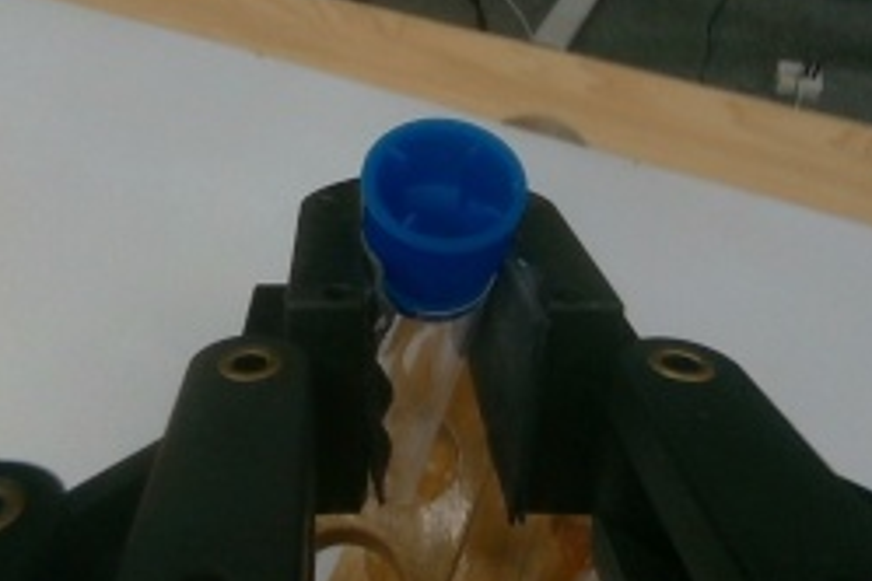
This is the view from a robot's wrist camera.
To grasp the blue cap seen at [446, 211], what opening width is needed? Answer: About 17 millimetres
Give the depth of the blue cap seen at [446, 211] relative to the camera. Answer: About 89 millimetres
